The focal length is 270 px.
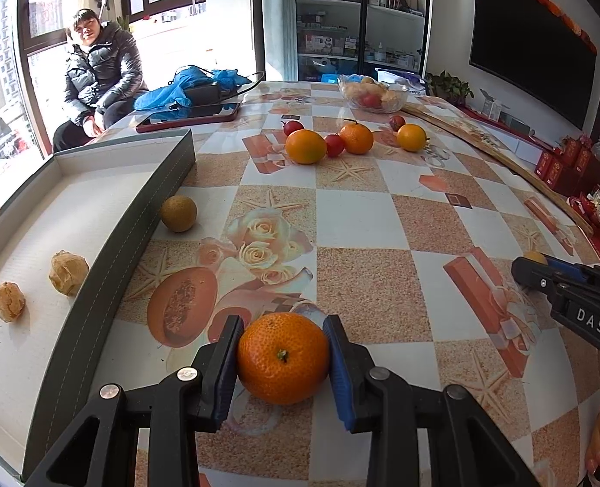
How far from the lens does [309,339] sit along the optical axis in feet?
0.305

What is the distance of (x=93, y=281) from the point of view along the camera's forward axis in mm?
100

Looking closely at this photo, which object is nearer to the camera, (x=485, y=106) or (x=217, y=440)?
(x=217, y=440)

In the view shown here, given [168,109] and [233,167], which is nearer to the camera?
[233,167]

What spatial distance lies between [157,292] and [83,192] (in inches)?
7.11

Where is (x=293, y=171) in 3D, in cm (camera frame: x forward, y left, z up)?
(23.2, 0.5, 6.4)

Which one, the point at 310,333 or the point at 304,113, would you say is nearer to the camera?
the point at 310,333

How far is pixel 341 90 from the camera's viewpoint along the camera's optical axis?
0.389m

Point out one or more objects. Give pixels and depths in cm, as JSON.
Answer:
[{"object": "person", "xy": [98, 71], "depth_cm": 80.6}, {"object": "orange tangerine", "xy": [282, 365], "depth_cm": 8.5}, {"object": "round tan fruit", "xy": [179, 213], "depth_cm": 16.0}, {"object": "grey tray", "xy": [116, 239], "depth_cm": 12.1}]

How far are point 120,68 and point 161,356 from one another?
1.458 meters

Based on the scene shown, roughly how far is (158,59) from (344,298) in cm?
186.2

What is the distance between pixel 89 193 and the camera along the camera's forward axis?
8.10 inches

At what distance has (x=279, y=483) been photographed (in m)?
0.072

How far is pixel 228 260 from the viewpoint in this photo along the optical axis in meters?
0.156

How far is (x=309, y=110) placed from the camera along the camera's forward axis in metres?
0.371

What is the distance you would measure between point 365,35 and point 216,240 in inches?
75.61

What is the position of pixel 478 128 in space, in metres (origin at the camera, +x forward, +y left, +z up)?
(0.410, -0.361, 0.235)

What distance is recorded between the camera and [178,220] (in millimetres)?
161
